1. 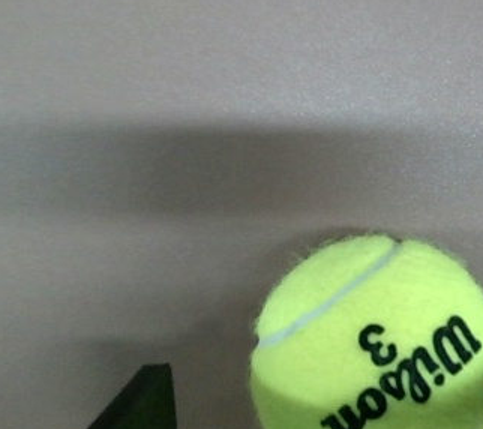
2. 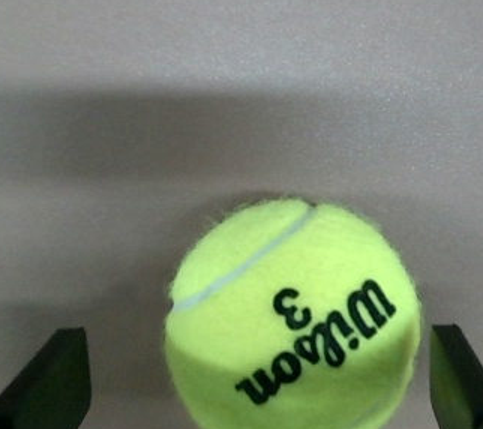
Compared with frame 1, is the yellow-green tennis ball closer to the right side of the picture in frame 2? no
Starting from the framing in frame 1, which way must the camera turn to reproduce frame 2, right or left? right
